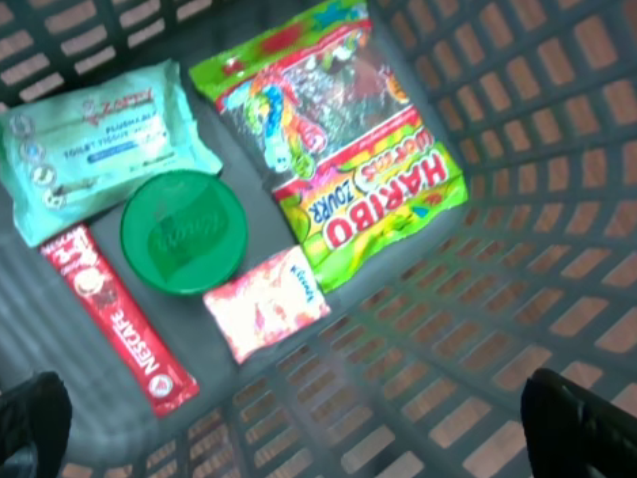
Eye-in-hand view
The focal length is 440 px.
### Depth to pixel x=156, y=120, please. Roughly is fine. Tell me briefly.
Estimated at 27 centimetres.

### Guess how far pixel x=428, y=409 is from the lens. Roughly is fine. Tell me briefly.
Estimated at 20 centimetres.

### pixel x=609, y=186 further than 20 centimetres from cam
Yes.

### Length of the straight line joining pixel x=163, y=196 and pixel x=428, y=409? Roughly is fine. Tell me briefly.
Close to 16 centimetres.

### what's the real distance pixel x=609, y=186 to pixel x=298, y=314
Roughly is fine. Tell me briefly.
20 centimetres or so.

### how far is pixel x=156, y=120 from pixel x=80, y=129 in real life
Roughly is fine. Tell me briefly.
Estimated: 4 centimetres.

